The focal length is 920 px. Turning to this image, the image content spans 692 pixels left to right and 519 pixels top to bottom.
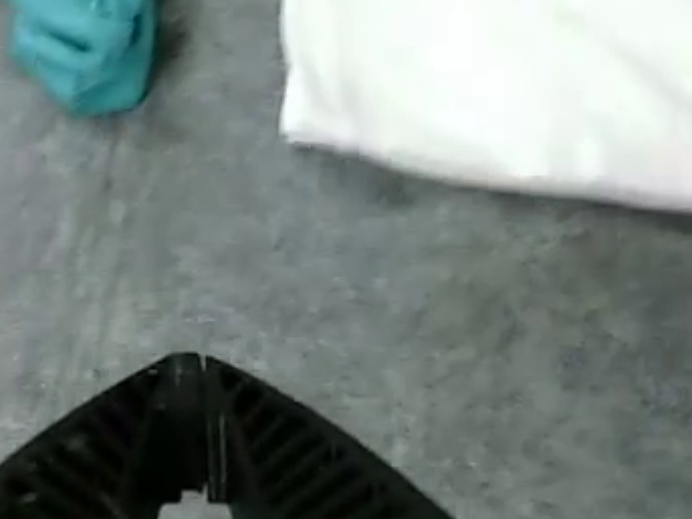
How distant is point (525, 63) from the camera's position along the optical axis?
281 mm

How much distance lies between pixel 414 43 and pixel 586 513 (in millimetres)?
146

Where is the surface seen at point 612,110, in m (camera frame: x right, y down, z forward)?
(0.077, -0.044, 0.279)

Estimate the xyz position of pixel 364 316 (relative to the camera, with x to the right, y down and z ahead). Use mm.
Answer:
(5, 17, 282)

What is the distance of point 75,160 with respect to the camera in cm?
28.6

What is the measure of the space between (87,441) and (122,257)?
0.586 ft

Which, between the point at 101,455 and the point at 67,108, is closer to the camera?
the point at 101,455

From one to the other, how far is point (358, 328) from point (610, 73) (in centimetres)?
10.5

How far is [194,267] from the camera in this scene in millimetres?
282

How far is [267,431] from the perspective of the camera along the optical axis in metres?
0.116

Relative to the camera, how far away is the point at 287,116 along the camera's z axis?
27.1 cm

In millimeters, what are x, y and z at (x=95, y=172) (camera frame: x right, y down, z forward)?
(-80, -28, 286)

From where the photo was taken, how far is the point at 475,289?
0.285 metres

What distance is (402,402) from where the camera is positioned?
27.9 cm

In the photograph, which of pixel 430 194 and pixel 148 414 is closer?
pixel 148 414

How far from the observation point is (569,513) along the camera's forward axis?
0.276 m

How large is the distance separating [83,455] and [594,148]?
0.206 meters

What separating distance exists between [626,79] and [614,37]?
13mm

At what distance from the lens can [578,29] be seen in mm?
282

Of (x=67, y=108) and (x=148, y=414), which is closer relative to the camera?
(x=148, y=414)

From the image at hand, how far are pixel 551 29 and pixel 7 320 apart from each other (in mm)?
189
